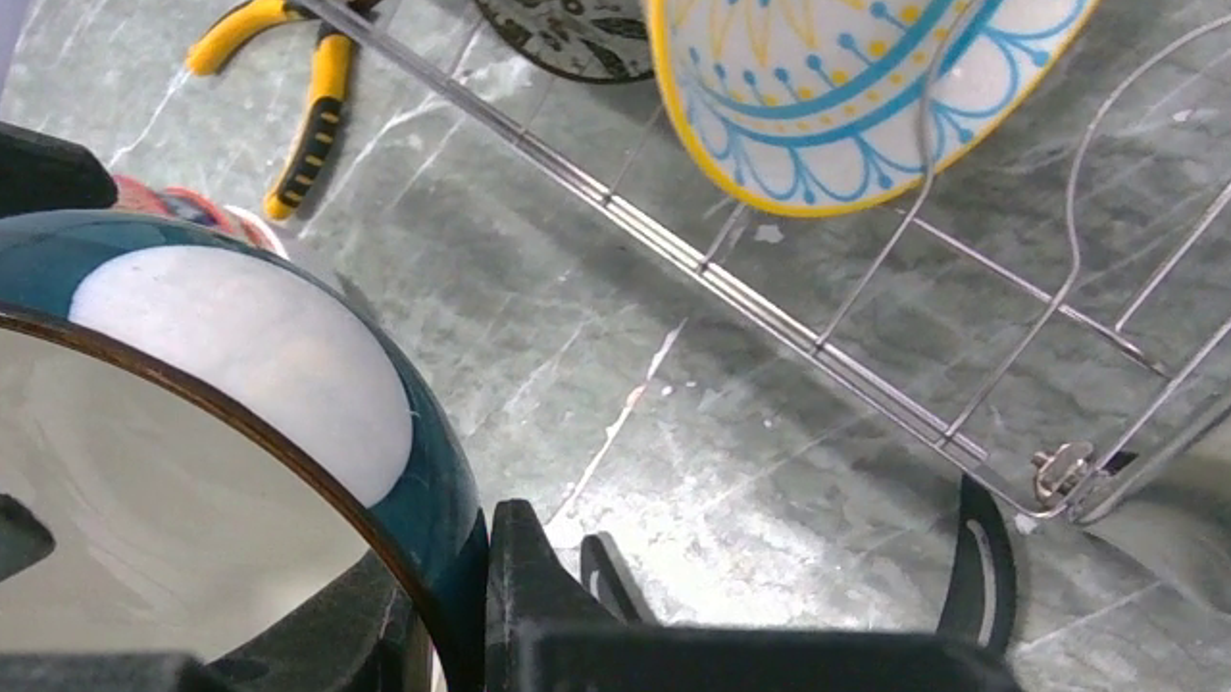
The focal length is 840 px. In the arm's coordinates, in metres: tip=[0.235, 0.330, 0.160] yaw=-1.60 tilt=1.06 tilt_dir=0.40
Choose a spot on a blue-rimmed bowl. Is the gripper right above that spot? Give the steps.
Blue-rimmed bowl: at (152, 335)
Going straight down, the gripper lands at: (761, 483)
Gap right in the image ≈ 0.003 m
Gap up in the image ≈ 0.025 m
Image right, in the arm's axes = (cos(yaw), sin(yaw)) = (cos(-1.60), sin(-1.60)) = (-0.029, -1.000)
Image up, in the arm's axes = (-sin(yaw), cos(yaw)) = (1.000, -0.029)
Move = gap right × image right + gap up × image up = 0.003 × (-0.029, -1.000) + 0.025 × (1.000, -0.029) = (0.025, -0.004) m
Goal = tip + move = (0.235, 0.330) + (0.025, -0.004) = (0.260, 0.326) m
Distance to move = √(0.025² + (-0.004)²) = 0.025 m
Lined up (within 0.02 m)? 0.025 ≥ 0.02, so no
